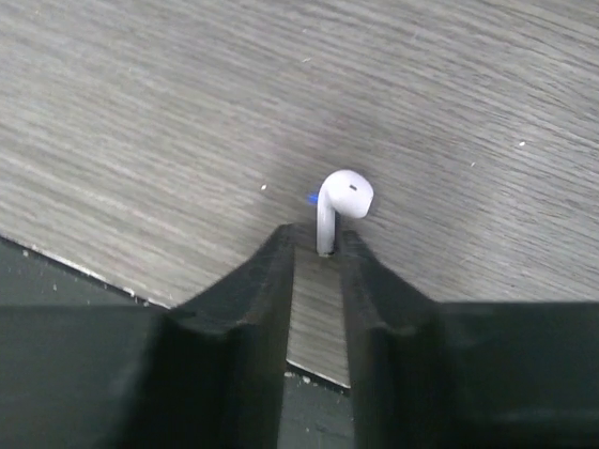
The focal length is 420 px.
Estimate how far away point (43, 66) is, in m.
0.158
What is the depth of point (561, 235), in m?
0.145
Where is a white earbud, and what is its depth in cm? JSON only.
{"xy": [343, 196], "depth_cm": 13.8}
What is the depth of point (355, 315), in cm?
10.2
